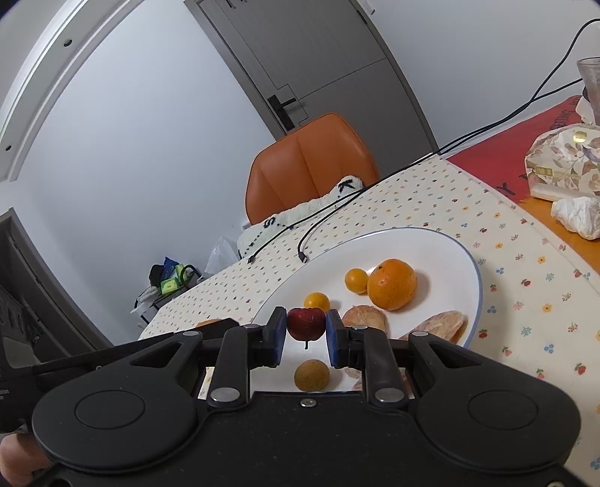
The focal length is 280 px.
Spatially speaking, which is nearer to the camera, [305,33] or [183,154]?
[305,33]

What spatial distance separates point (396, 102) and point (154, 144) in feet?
5.12

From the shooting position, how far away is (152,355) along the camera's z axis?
0.240 feet

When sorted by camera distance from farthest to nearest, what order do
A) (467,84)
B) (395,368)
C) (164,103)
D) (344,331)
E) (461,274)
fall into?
(164,103) → (467,84) → (461,274) → (344,331) → (395,368)

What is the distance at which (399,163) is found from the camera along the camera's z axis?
1635 mm

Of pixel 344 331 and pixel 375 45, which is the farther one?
pixel 375 45

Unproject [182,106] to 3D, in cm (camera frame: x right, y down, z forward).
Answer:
(-78.8, -88.5, 146.9)

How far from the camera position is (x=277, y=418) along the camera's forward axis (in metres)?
0.05

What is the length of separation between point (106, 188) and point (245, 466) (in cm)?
228.0

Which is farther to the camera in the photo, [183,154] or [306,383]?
[183,154]

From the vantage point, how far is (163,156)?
1607 millimetres

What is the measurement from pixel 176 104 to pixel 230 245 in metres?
0.98

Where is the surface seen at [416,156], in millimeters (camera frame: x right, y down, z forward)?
(680, -577, 1606)

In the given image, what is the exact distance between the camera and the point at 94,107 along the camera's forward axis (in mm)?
1399

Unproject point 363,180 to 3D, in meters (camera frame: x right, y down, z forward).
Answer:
(0.148, -0.181, 0.726)

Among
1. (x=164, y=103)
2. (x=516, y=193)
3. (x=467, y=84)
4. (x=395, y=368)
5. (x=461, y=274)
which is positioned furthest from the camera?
(x=164, y=103)

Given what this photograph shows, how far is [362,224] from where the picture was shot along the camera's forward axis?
39.0 cm

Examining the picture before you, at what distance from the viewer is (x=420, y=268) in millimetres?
228

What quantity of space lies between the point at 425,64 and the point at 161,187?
176.3 cm

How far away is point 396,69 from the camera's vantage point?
53.46 inches

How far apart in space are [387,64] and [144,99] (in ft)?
5.11

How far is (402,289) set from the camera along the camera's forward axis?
207 millimetres

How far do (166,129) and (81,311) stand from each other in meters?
1.92
